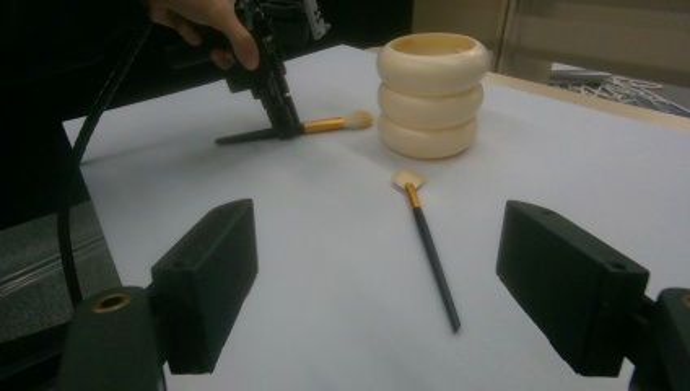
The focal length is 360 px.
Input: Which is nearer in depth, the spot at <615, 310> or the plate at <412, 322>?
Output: not in the image
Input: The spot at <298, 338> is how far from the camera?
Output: 8.2in
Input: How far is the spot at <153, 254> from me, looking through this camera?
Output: 10.6in
